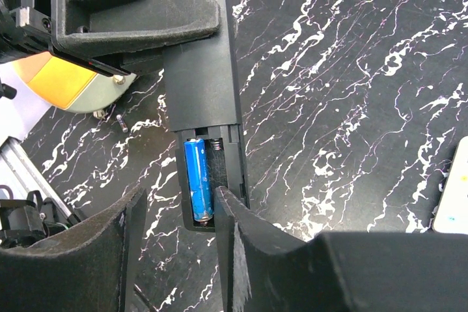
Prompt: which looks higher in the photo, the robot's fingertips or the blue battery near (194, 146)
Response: The blue battery near (194, 146)

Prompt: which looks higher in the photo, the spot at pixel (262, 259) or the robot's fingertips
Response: The robot's fingertips

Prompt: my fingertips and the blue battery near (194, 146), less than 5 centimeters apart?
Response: Yes

